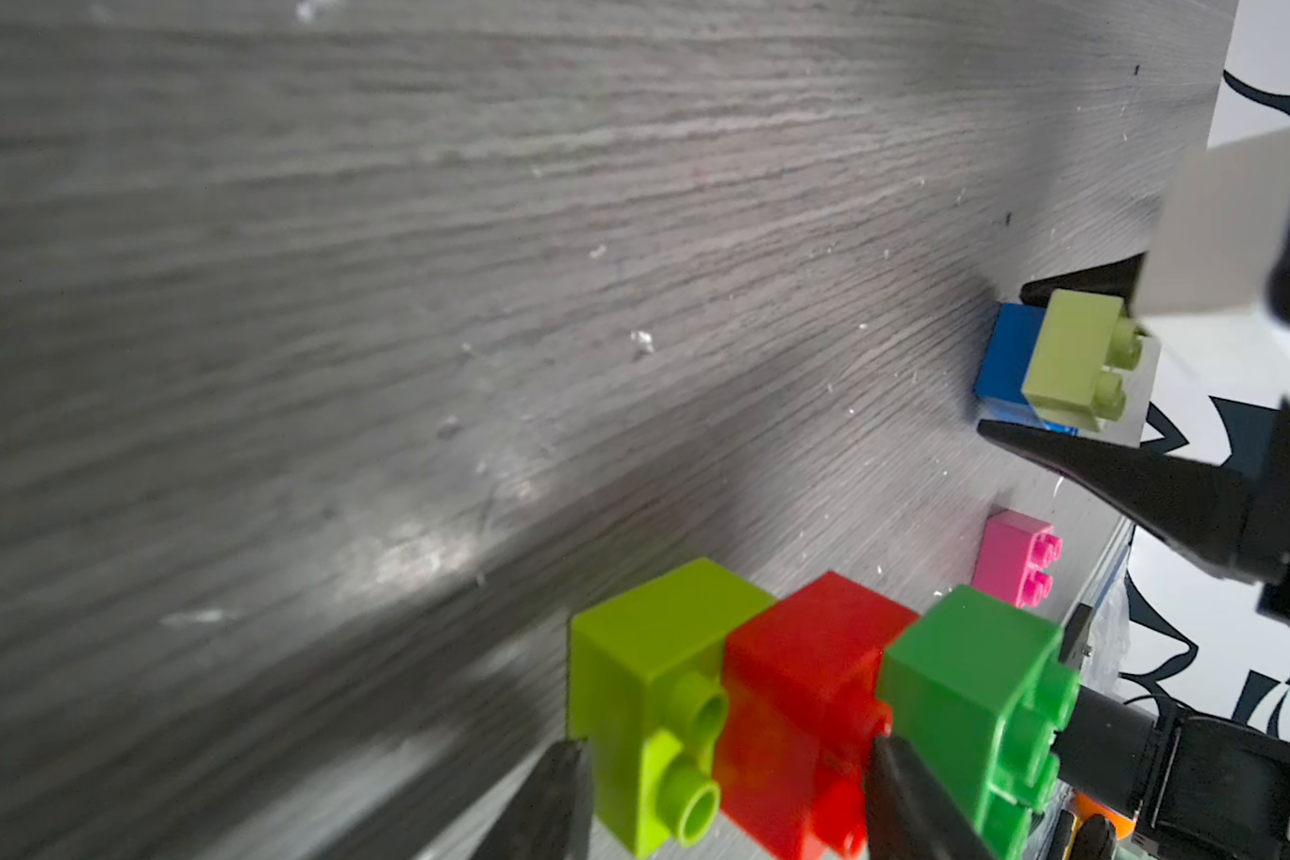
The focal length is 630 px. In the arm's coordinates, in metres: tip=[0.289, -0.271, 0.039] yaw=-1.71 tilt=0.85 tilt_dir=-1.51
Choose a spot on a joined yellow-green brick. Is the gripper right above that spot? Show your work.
Joined yellow-green brick: at (655, 677)
Going straight down, the gripper lands at: (715, 776)
Gap right in the image: about -0.008 m
Gap up in the image: about 0.019 m
Image right, in the arm's axes = (cos(yaw), sin(yaw)) = (cos(-1.71), sin(-1.71)) = (-0.139, -0.990)
Image up, in the arm's axes = (-sin(yaw), cos(yaw)) = (0.990, -0.139)
Move = gap right * image right + gap up * image up = -0.008 * (-0.139, -0.990) + 0.019 * (0.990, -0.139) = (0.020, 0.005) m
Goal = tip + move = (0.289, -0.271) + (0.020, 0.005) = (0.309, -0.266) m
Distance to move = sqrt(0.020^2 + 0.005^2) = 0.021 m
Lined up (within 0.02 m)? 0.021 >= 0.02, so no
